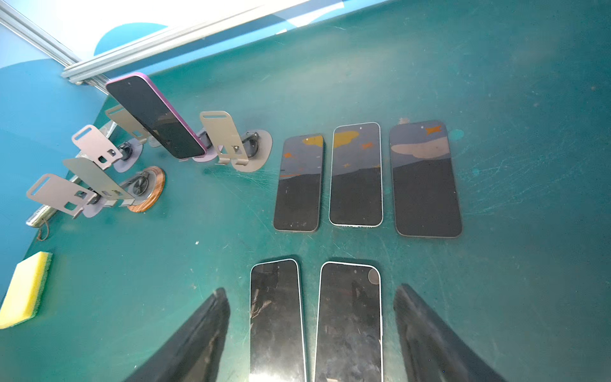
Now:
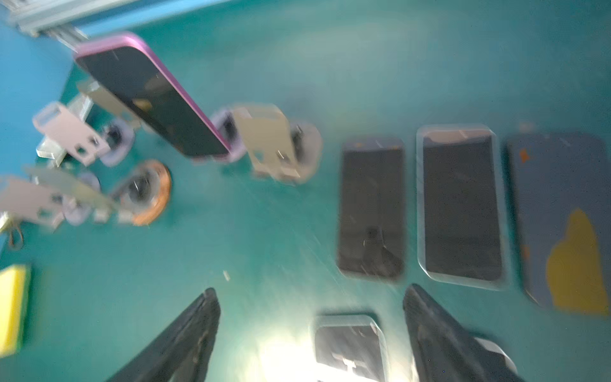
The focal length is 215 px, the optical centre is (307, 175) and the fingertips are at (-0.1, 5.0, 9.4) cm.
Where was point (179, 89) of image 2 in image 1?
[168, 105]
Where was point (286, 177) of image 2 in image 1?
[240, 163]
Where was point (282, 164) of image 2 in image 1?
[238, 155]
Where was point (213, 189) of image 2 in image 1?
[195, 184]
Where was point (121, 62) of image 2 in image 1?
[132, 88]
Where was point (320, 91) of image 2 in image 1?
[273, 108]
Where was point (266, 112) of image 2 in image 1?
[217, 114]
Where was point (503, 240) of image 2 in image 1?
[384, 197]
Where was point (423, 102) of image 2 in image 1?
[339, 110]
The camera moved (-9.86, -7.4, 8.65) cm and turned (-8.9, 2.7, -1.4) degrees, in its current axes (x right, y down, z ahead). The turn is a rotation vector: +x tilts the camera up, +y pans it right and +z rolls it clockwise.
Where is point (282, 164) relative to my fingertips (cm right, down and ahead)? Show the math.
Same point in image 1: (238, 155)
Lens distortion: small
Without the rotation = (238, 155) rotated by (8.9, -2.7, 1.4) degrees = (225, 118)
Shift in x = 225 − 282 = -57 px
Pixels from centre = 225 − 307 = -82 px
Depth = (focal length × move right − pixels from centre × move ahead) ÷ shift = (215 × (-9.86) − (-82) × 8.65) ÷ (-57) = (-2119.9 − (-709.3)) ÷ (-57) = -1410.6 ÷ (-57) = 24.7 cm
Right of the camera = (x − centre x) × depth ÷ focal length = (282 − 307) × 24.7 ÷ 215 = -2.9 cm
Down from the camera = (y − centre y) × depth ÷ focal length = (164 − 175) × 24.7 ÷ 215 = -1.3 cm
From the fingertips = (right, down, depth) − fingertips = (-2.9, -1.3, 24.7) − (-0.1, 5.0, 9.4) = (-2.8, -6.3, 15.3) cm
If I closed now, would that point be between the fingertips? no
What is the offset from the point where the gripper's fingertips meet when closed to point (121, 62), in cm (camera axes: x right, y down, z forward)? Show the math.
Same point in image 1: (132, 88)
Lens distortion: small, but non-square pixels can throw off triangulation
Depth ≈ 17.8 cm
Right of the camera ≈ -15.5 cm
Down from the camera ≈ -8.7 cm
From the fingertips = (right, down, depth) − fingertips = (-15.5, -8.7, 17.8) − (-0.1, 5.0, 9.4) = (-15.4, -13.7, 8.4) cm
If I closed now, would that point be between the fingertips? no
